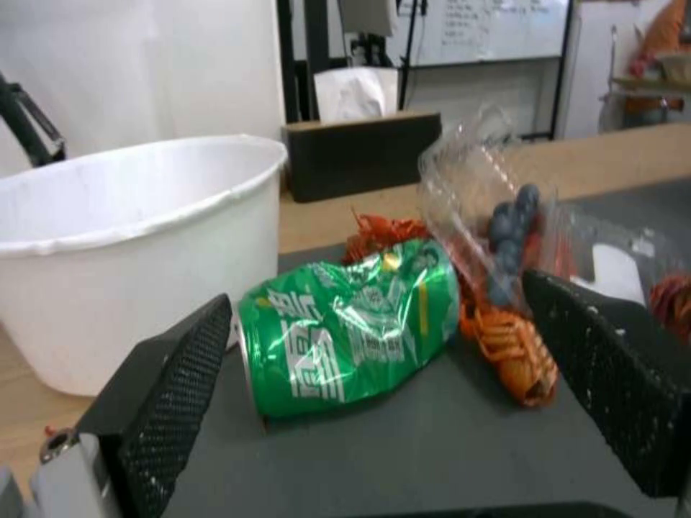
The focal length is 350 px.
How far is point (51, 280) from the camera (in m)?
0.179
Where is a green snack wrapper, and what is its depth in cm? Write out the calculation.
Location: (335, 335)
Endpoints: (243, 354), (458, 304)
Apparent size = sqrt((458 - 243)^2 + (354 - 304)^2) = 221 px
Real size ≈ 13.2 cm
Depth = focal length * real size / apparent size = 350 * 13.2 / 221 = 20.9 cm
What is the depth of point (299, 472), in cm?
18.1
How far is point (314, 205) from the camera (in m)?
0.487
